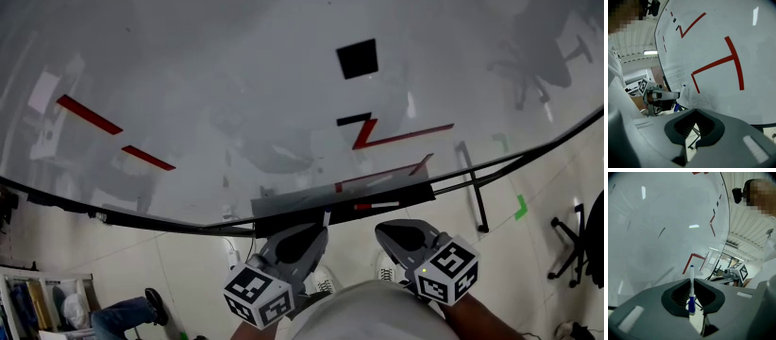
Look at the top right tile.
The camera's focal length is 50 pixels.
Query: Find the depth of the marker at (680,97). [cm] Reply in plain English.
Result: Approximately 17.7 cm.
Query: Tell me if the point at (660,74) is nearer to the camera than 760 cm.
Result: yes
Query: Along the viewing direction, how far away is the point at (650,81) in cm? Reply in plain English.
Result: Maybe 17.8 cm.
Query: Can you measure the point at (726,113) to the marker at (680,97) in cm? Reply in plain English.
Result: Around 17.3 cm, point to point.
